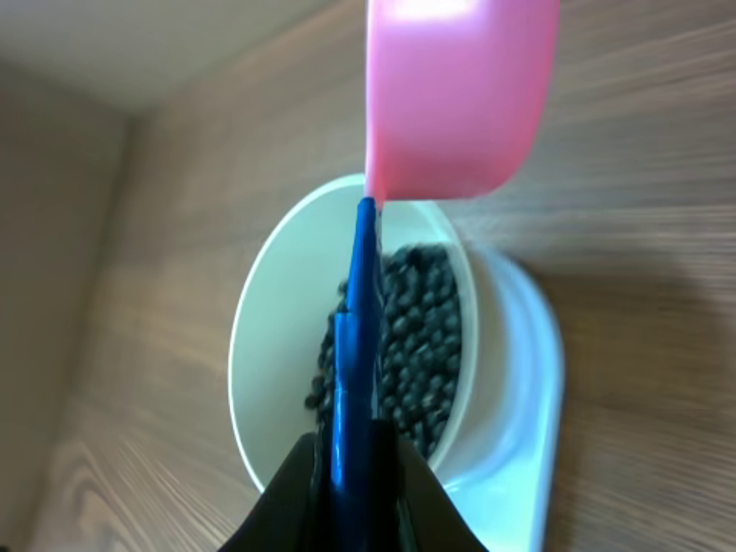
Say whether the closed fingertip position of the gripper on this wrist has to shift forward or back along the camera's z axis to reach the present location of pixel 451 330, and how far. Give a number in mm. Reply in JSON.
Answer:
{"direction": "forward", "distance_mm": 151}

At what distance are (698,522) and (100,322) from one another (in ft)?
2.662

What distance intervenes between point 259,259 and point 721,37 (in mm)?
262

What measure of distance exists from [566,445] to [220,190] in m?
0.465

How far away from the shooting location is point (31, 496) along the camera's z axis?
835 mm

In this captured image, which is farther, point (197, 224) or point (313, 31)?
point (197, 224)

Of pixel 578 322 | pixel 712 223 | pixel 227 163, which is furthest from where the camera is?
pixel 227 163

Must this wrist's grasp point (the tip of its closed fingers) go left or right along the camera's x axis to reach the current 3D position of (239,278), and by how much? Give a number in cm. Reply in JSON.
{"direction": "left", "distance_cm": 12.9}

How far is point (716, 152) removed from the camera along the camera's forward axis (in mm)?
230

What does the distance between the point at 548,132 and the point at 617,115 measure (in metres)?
0.038

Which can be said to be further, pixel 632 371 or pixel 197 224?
pixel 197 224

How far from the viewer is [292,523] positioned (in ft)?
0.201

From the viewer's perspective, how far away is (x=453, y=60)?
9.8 cm

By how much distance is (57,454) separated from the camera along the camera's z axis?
81.4 cm

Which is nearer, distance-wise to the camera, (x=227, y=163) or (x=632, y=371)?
(x=632, y=371)

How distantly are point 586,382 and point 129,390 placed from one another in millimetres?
594

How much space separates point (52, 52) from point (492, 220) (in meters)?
0.725

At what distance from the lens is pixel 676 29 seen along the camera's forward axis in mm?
254

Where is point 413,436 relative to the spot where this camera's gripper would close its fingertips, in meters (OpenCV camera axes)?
(0.026, 0.048, 0.164)

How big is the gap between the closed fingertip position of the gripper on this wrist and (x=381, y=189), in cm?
5.5

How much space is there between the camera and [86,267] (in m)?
0.857

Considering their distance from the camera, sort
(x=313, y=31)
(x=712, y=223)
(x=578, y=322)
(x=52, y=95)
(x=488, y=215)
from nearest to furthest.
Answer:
(x=712, y=223), (x=578, y=322), (x=488, y=215), (x=313, y=31), (x=52, y=95)

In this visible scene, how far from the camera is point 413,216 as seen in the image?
0.828 ft

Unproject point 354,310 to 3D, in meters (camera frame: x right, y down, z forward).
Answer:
(-0.002, 0.006, 0.089)

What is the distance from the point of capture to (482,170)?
112 mm

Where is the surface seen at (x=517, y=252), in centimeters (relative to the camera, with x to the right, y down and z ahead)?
(8.7, -1.4, 29.1)

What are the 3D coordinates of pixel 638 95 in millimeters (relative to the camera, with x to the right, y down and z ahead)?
(142, -94, 261)
